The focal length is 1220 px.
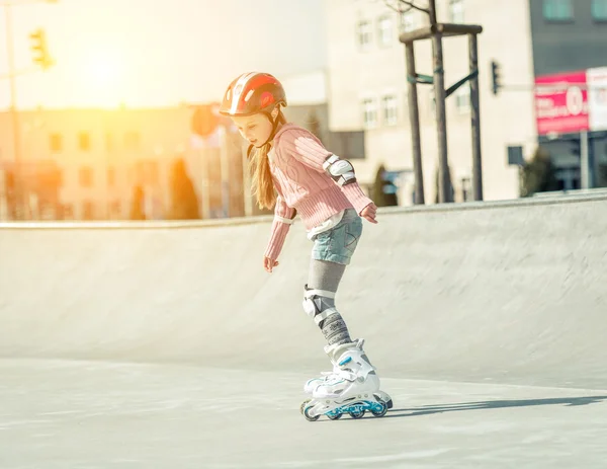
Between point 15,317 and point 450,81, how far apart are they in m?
43.4

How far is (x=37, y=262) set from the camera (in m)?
12.8

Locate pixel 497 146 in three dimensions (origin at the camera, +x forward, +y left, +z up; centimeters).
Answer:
(5222, -830, 377)

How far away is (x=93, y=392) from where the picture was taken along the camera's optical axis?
24.7 feet

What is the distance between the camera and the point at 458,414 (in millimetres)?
5961

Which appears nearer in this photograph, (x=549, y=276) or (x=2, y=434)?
(x=2, y=434)

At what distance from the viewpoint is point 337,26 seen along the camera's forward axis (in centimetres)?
6300

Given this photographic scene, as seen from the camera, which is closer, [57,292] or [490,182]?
[57,292]

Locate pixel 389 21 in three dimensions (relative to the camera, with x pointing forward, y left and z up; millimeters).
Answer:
(58906, -4179, 10265)

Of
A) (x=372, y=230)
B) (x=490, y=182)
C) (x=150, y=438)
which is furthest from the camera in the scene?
(x=490, y=182)

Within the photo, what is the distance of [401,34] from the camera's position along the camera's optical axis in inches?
499

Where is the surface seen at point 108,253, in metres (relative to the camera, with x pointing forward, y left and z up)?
(12.27, 1.96, -0.19)

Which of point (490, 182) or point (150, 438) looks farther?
point (490, 182)

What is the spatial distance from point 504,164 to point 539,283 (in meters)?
44.1

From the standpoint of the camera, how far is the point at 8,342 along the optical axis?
10.9 meters

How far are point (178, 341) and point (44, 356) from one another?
113cm

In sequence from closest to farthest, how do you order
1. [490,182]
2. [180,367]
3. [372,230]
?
[180,367] → [372,230] → [490,182]

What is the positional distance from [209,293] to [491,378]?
405cm

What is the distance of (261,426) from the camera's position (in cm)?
592

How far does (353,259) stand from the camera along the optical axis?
10.0 m

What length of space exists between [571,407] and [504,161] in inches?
1843

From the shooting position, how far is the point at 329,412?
6.08 meters

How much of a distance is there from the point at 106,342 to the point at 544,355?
13.7ft
